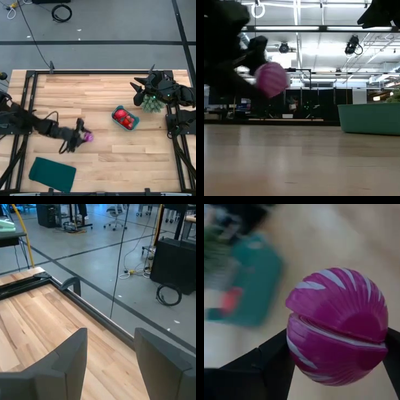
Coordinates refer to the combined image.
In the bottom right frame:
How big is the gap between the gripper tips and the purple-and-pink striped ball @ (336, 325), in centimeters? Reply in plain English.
Straight-line range from the fingertips to the purple-and-pink striped ball @ (336, 325): 4.1cm.
